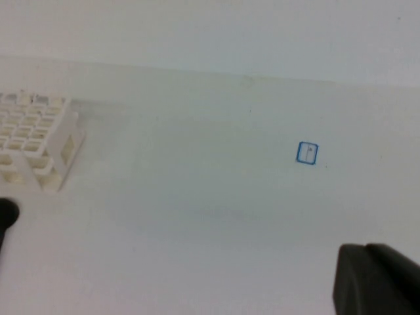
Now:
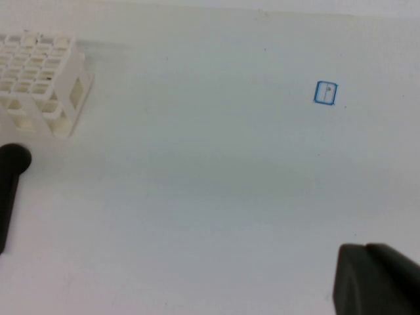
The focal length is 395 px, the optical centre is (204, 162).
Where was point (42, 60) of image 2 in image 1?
[36, 118]
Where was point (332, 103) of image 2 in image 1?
[313, 162]
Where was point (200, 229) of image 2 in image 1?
[184, 287]
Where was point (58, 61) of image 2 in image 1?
[52, 120]
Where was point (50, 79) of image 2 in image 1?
[43, 136]
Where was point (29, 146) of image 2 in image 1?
[17, 201]
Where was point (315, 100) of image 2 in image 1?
[297, 160]
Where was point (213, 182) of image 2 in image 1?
[198, 238]
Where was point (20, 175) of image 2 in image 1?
[7, 229]
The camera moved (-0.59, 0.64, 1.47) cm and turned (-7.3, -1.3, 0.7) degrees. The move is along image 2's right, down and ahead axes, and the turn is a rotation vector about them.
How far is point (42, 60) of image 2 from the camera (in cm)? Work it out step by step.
Same point in image 1: (36, 118)
Lens distortion: small
With the camera's turn undone = (36, 118) rotated by (7.3, 1.3, -0.7) degrees = (42, 69)
Shift in y = 69 - 60 = 9 px, too small to triangulate
Depth by eye ≈ 47.3 cm
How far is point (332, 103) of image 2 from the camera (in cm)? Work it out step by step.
Same point in image 1: (313, 162)
Lens distortion: small
With the camera's turn undone = (313, 162) rotated by (7.3, 1.3, -0.7) degrees = (323, 110)
Shift in x = 323 - 332 = -9 px, too small to triangulate
Depth by eye ≈ 51.7 cm
